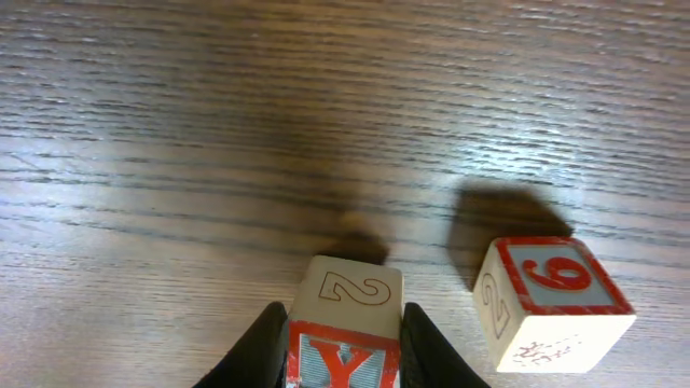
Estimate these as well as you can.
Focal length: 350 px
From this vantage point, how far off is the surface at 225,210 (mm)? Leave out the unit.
105

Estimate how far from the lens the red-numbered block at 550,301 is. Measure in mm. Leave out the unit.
95

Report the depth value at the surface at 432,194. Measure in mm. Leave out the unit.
103

